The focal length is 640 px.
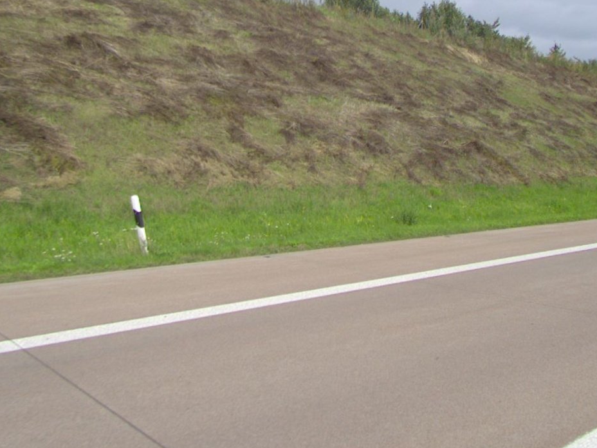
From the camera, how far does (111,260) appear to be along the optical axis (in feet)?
29.9

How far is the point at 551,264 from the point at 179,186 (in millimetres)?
8788

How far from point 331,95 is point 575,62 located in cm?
3929

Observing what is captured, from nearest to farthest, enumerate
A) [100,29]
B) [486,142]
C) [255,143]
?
1. [255,143]
2. [100,29]
3. [486,142]

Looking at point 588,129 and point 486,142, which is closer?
point 486,142

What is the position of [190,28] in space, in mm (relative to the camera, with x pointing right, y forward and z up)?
(-4173, 23890, 7206)

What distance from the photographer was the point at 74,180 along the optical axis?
13.8m

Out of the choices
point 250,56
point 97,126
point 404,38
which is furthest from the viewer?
point 404,38

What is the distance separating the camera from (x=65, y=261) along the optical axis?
29.0 feet

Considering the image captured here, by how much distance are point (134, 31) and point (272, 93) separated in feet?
17.3

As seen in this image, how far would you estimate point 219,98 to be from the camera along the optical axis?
65.3 feet

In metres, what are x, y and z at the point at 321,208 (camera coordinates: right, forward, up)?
(0.61, 16.98, 0.39)

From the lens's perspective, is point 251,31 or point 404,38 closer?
point 251,31

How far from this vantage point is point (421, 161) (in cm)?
2299

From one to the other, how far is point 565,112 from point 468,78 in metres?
7.09

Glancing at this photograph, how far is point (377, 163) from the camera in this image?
21255 millimetres

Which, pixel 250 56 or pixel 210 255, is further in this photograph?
pixel 250 56

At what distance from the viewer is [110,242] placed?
9747mm

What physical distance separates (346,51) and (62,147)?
738 inches

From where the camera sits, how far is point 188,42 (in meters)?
22.9

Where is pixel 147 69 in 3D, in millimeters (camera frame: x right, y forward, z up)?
(-4715, 19465, 4634)

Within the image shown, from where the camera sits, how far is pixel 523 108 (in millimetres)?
35114

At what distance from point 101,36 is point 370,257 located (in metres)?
13.7
